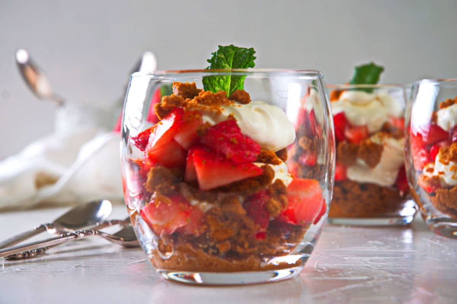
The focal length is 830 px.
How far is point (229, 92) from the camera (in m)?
0.348
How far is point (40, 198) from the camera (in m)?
0.643
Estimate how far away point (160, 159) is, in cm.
34.2
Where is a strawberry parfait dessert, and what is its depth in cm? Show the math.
Position in the image: (220, 182)
Opposite edges: (174, 73), (260, 281)
Size in pixels = √((260 - 174)² + (281 - 73)²) = 225 px
Physical size ≈ 9.2 cm
Depth = focal length × physical size / size in pixels = 830 × 9.2 / 225 = 33.9 cm
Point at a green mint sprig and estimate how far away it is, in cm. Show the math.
Position in the image: (228, 63)
Opposite edges: (210, 91), (245, 47)
Size in pixels = √((245 - 210)² + (91 - 47)²) = 56 px
Physical size ≈ 2.5 cm
Depth = focal length × physical size / size in pixels = 830 × 2.5 / 56 = 37.1 cm
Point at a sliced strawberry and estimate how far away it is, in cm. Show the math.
Position in the image: (219, 169)
Opposite edges: (194, 166), (260, 174)
Size in pixels = √((260 - 194)² + (174 - 166)²) = 66 px
Physical size ≈ 2.6 cm
Depth = focal length × physical size / size in pixels = 830 × 2.6 / 66 = 32.7 cm
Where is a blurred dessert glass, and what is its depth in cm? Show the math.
Position in the image: (369, 157)
Opposite edges: (366, 86), (373, 225)
Size in pixels = √((373 - 366)² + (225 - 86)²) = 139 px
Physical size ≈ 8.6 cm
Depth = focal length × physical size / size in pixels = 830 × 8.6 / 139 = 51.4 cm
